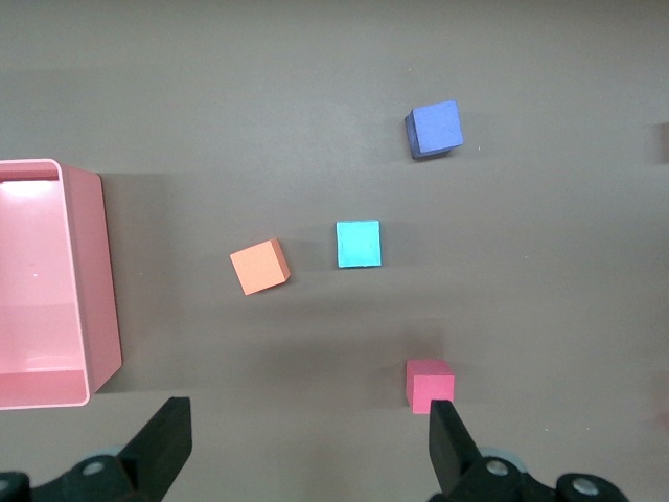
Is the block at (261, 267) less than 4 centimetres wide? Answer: No
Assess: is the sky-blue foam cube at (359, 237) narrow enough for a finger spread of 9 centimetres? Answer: Yes
